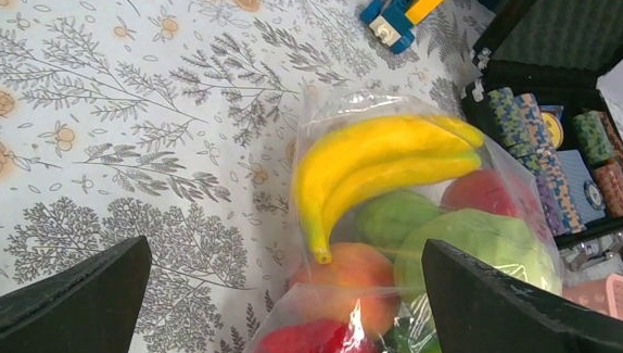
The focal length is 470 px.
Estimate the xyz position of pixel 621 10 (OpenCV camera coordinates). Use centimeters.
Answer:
(38.0, -20.4, 59.2)

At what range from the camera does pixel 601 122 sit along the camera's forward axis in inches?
26.41

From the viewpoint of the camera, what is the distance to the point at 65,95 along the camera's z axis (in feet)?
1.032

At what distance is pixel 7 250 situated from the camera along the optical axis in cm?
26.5

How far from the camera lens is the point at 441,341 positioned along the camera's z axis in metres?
0.133

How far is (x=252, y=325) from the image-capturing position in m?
0.332

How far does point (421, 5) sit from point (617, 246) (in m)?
0.410

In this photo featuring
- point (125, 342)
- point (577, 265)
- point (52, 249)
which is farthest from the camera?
point (577, 265)

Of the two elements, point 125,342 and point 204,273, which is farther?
point 204,273

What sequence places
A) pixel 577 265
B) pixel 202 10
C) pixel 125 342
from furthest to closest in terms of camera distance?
pixel 577 265
pixel 202 10
pixel 125 342

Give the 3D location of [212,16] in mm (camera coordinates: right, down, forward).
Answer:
(-87, -139, 407)

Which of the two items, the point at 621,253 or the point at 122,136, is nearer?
the point at 122,136

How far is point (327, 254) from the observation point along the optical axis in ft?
1.021

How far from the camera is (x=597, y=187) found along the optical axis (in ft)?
2.073

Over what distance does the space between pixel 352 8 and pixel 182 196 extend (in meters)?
0.300

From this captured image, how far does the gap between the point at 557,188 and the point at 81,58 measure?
498 mm

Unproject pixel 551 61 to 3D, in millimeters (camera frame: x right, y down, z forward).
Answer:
(308, -148, 615)

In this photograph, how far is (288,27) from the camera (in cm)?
45.3

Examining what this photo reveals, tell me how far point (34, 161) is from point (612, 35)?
69.2cm

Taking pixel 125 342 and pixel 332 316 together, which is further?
pixel 332 316

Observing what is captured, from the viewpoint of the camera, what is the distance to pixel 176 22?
1.264ft

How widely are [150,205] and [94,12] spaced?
156mm

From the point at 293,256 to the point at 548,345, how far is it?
29.8cm
